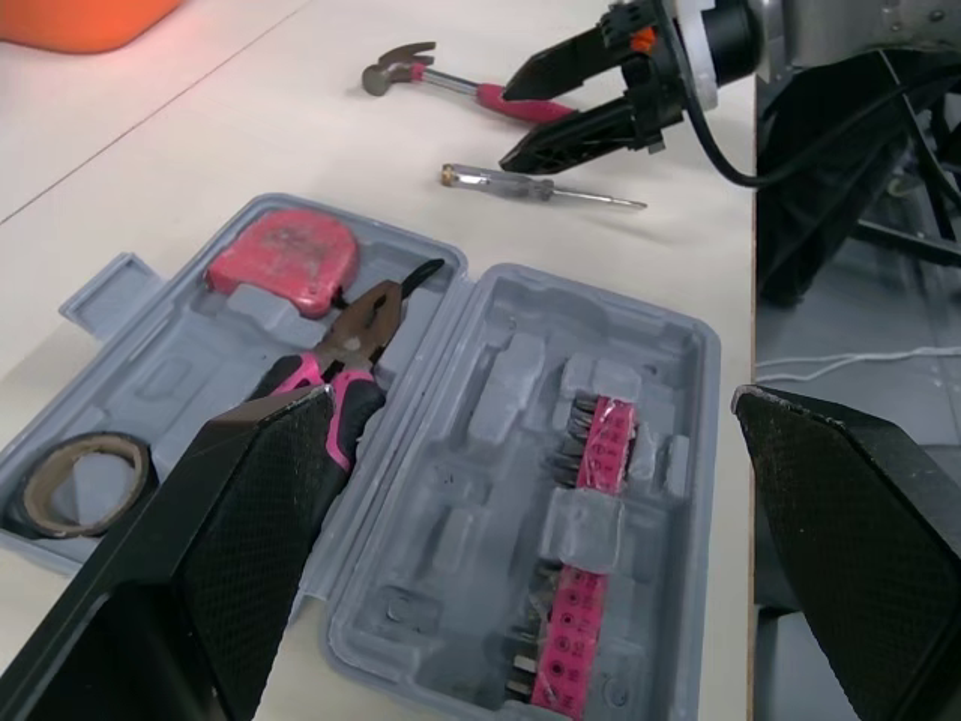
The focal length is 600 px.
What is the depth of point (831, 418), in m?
0.078
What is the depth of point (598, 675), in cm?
19.3
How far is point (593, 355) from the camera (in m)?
0.279
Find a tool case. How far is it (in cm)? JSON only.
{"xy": [442, 529], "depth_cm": 21.8}
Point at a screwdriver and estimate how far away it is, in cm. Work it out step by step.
Location: (502, 184)
Opposite edges: (442, 173), (642, 209)
Size in the image = √((642 - 442)² + (209 - 173)²) = 203 px
Actual size ≈ 12.5 cm
Distance from the camera = focal length · actual size / size in the image = 600 · 12.5 / 203 = 36.9 cm
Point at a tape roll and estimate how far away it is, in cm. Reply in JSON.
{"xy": [48, 473], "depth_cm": 21.4}
